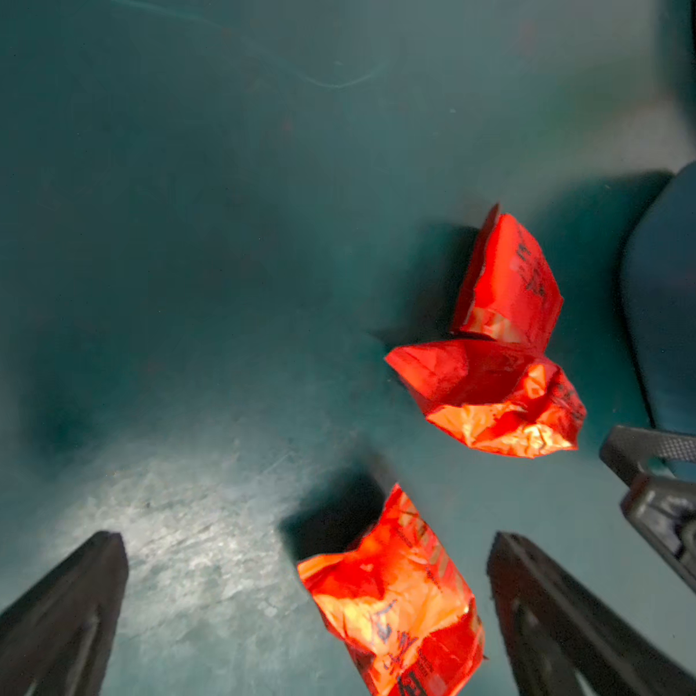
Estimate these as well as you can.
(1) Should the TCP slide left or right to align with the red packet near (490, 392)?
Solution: right
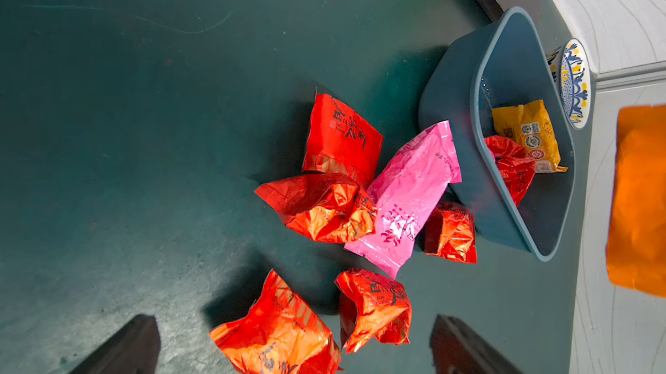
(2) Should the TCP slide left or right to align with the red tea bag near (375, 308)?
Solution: right
